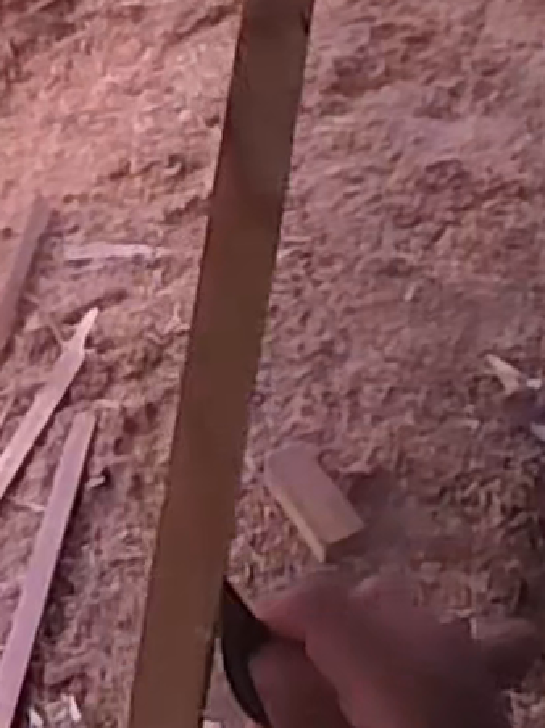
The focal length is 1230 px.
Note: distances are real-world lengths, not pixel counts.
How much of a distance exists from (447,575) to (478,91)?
67.8 cm

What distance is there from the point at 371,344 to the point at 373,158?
28.3 centimetres

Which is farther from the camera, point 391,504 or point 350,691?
point 391,504

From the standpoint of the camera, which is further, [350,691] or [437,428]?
[437,428]

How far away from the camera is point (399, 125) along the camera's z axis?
144.4 centimetres

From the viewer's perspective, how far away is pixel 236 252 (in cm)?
37.4

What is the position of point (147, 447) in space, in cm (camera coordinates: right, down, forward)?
(-11.6, 7.8, 114.0)

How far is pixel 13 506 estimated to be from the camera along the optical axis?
1.118 metres

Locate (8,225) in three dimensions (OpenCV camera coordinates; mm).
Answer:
(-289, -150, 1364)

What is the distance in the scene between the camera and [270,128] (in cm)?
38.6

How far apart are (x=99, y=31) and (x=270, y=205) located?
1.312 metres

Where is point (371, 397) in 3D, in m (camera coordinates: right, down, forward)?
(0.092, 0.033, 1.160)

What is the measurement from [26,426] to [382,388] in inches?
13.42

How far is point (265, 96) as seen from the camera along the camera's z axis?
0.388 metres

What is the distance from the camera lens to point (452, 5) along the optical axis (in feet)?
5.174

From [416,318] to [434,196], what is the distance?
185 mm

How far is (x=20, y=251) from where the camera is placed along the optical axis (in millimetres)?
1337

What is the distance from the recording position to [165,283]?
50.93 inches

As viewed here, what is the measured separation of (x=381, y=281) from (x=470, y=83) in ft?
1.172

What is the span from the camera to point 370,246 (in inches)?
51.24
